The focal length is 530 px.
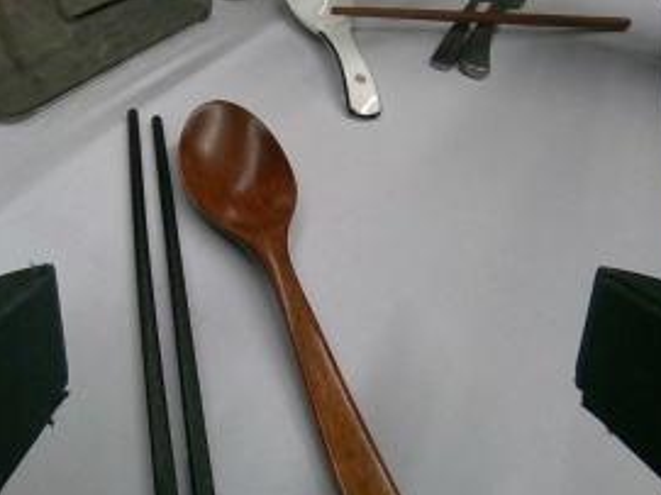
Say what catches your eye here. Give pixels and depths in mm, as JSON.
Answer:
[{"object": "brown wooden spoon", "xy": [269, 259], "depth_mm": 168}]

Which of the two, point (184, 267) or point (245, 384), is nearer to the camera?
point (245, 384)

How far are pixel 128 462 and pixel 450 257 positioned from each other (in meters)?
0.13

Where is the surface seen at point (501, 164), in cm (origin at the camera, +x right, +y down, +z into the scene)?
(7.8, -3.9, 25.5)

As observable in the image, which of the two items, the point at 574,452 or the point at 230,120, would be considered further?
the point at 230,120

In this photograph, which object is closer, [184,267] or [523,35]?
[184,267]

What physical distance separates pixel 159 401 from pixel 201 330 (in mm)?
27

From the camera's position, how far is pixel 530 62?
13.60 inches

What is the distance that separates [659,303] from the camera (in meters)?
0.08

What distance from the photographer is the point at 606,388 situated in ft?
0.27

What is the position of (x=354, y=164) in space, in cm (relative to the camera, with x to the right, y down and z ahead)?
(1.0, -3.6, 23.0)

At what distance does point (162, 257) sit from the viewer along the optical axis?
17.2cm

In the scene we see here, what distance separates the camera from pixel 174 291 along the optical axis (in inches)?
6.28

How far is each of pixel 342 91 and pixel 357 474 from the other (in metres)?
0.19

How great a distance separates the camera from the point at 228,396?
14.4 centimetres

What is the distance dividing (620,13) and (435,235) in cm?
35.7

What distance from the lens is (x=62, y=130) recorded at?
0.20 m

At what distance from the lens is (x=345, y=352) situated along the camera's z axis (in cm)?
16.3
